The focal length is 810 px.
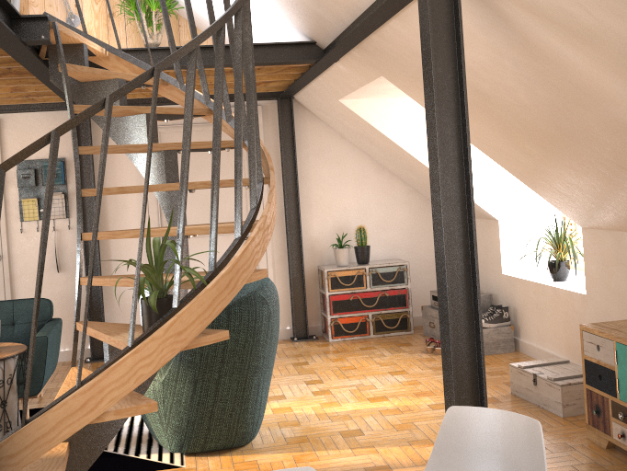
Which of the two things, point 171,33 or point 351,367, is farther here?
point 351,367

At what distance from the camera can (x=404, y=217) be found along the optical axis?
27.0 ft

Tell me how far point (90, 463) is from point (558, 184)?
3.16m

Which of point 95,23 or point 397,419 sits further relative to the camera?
point 95,23

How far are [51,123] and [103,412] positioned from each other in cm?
492

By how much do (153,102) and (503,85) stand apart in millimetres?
1812

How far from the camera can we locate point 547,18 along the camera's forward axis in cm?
321

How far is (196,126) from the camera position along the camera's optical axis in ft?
25.6

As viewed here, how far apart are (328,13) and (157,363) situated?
2486mm

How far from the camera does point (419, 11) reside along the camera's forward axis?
3311 mm

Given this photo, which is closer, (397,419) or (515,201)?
(397,419)

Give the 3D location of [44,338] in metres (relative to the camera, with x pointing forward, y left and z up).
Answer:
(5.72, 1.87, -0.71)

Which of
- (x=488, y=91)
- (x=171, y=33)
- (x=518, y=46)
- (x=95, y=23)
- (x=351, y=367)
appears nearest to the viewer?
(x=518, y=46)

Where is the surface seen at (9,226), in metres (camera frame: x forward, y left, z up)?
(7.58, 2.83, 0.08)

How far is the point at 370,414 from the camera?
5338 mm

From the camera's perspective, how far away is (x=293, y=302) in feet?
26.0

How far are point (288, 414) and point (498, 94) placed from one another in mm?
2532

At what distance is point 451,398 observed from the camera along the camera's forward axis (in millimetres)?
3333

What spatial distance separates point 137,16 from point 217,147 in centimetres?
394

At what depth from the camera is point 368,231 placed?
8.17 metres

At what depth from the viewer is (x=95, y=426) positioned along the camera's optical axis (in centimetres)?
377

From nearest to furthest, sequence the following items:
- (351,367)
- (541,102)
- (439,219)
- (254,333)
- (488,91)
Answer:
(439,219)
(541,102)
(488,91)
(254,333)
(351,367)

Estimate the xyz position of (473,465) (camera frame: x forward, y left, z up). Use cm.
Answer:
(230, -44, -63)
